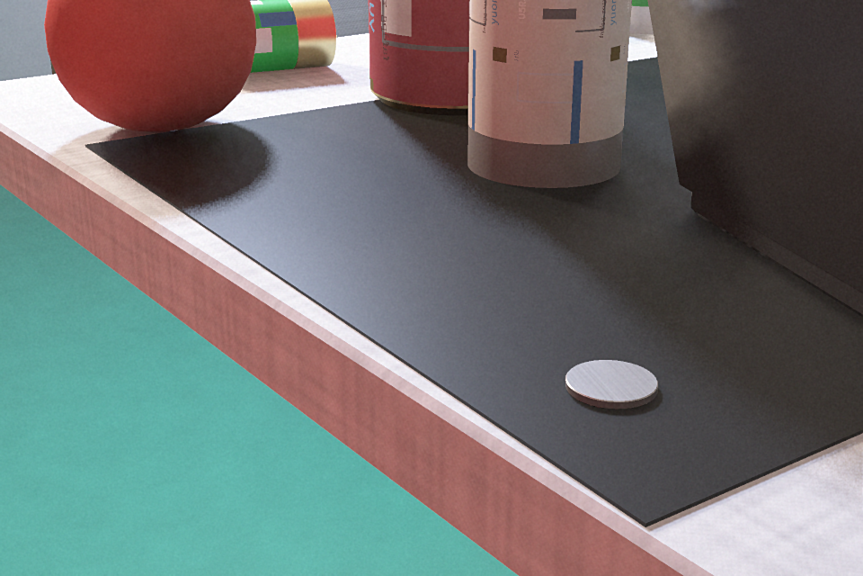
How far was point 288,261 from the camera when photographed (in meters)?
0.33

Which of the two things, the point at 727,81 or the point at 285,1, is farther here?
the point at 285,1

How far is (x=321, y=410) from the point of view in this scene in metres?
0.30

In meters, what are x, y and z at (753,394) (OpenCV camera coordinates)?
(0.070, 0.023, 0.258)

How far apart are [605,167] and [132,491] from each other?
135.6 cm

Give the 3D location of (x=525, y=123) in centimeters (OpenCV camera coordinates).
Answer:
(3.1, -5.4, 38.7)

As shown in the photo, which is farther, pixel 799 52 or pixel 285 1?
pixel 285 1

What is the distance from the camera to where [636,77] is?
549 mm

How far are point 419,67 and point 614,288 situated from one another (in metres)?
0.19

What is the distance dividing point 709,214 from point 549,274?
0.07m

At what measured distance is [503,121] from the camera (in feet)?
1.28

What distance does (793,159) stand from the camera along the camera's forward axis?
11.77 inches

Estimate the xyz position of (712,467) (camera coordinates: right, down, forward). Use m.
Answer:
(0.055, 0.035, 0.229)

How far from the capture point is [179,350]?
204.5 cm

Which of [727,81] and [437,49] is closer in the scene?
[727,81]

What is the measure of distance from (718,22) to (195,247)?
159 mm

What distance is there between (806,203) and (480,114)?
0.429 ft

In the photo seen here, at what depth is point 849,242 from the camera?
0.29 metres

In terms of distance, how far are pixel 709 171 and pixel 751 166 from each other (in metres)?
0.03

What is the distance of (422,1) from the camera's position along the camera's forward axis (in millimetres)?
464

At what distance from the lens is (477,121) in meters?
0.40

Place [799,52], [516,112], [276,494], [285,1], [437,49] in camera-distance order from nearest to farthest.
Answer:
[799,52]
[516,112]
[437,49]
[285,1]
[276,494]

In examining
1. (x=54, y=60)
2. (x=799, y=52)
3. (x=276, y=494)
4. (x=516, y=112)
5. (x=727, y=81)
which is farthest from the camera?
(x=276, y=494)
